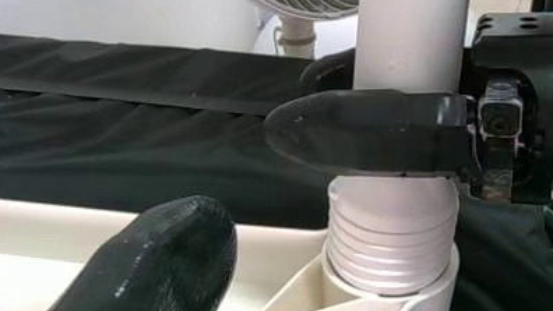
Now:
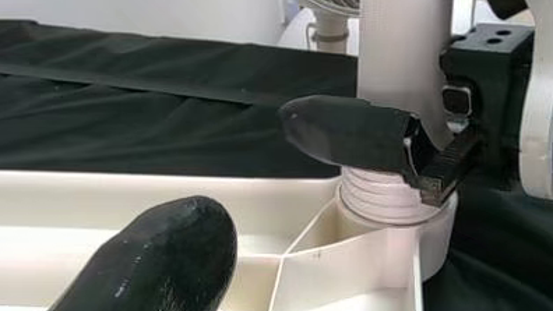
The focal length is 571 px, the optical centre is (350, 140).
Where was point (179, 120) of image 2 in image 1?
[129, 127]
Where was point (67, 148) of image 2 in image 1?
[15, 158]
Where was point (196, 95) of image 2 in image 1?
[147, 101]
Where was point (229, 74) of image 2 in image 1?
[183, 79]
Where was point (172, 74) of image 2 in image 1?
[125, 81]
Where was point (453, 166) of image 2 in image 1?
moved
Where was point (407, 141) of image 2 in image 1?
moved
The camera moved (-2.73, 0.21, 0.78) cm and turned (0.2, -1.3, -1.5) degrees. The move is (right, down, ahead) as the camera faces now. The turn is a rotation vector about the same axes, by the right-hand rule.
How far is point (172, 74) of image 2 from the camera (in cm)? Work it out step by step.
In image 1: (125, 81)
Lens distortion: small
Corrected for the turn = (125, 81) rotated by (-0.2, 1.3, 1.5) degrees = (141, 78)
Disparity in x = 141 - 172 = -31 px
Pixels from centre = 141 - 350 = -209 px
Depth = (focal length × move right - pixels from centre × move ahead) / disparity = (571 × (-2.73) - (-209) × 0.78) / (-31) = (-1558.83 - (-163.02)) / (-31) = -1395.81 / (-31) = 45.0 cm
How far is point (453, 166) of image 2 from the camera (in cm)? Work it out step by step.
In image 1: it moved, so can't triangulate
Depth ≈ 21.6 cm
